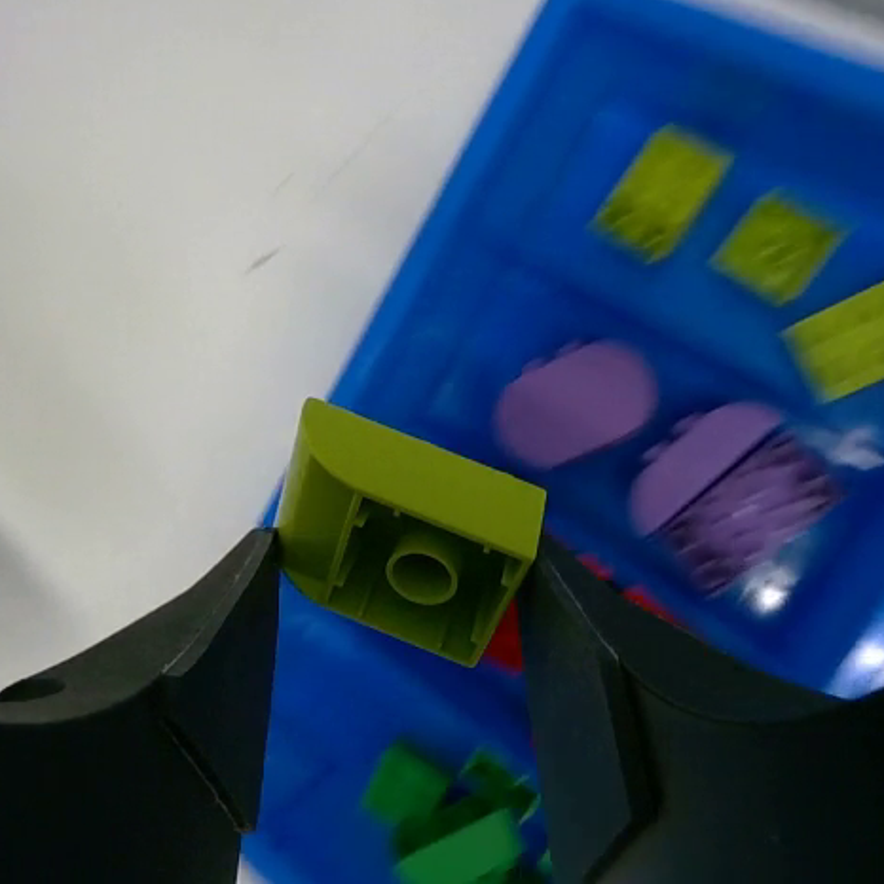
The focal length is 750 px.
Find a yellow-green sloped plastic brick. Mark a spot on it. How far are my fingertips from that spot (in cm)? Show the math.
Where the fingertips would meet: at (400, 546), depth ≈ 14.9 cm
Yellow-green sloped plastic brick: at (410, 524), depth ≈ 13.7 cm
Ahead = object depth - fingertip depth = 13.7 - 14.9 = -1.2 cm
Right of the fingertips ≈ 0.2 cm
Down from the fingertips ≈ -0.6 cm
Total distance = sqrt(ahead^2 + right^2 + down^2) = sqrt((-1.2)^2 + 0.2^2 + (-0.6)^2) = 1.4 cm
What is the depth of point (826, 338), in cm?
27.5
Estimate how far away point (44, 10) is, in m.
0.463
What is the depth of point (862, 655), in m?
0.214
